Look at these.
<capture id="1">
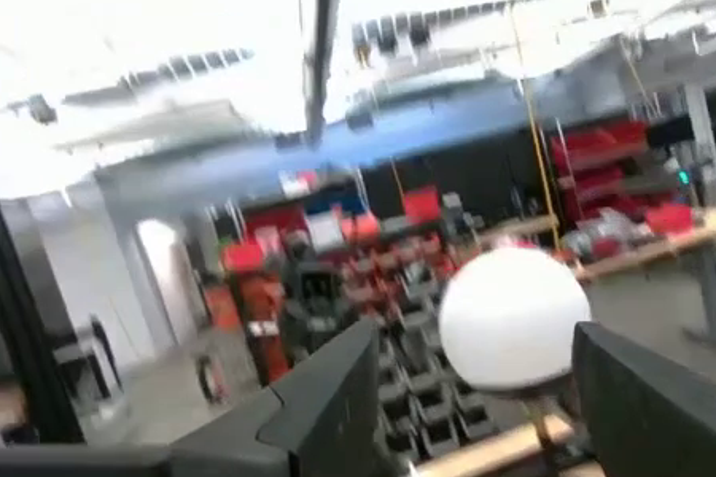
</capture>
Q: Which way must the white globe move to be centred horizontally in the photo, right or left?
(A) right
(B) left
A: (B) left
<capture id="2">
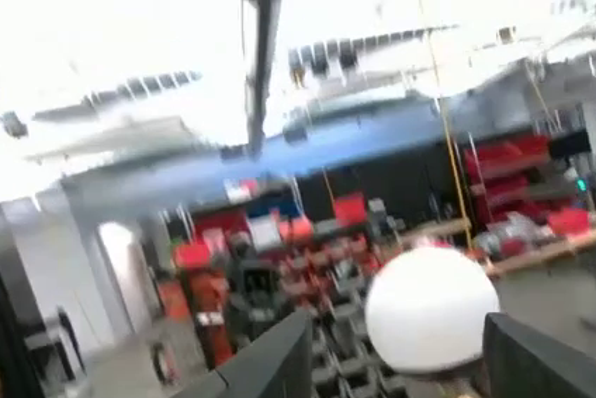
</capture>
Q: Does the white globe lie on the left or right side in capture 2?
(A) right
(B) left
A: (A) right
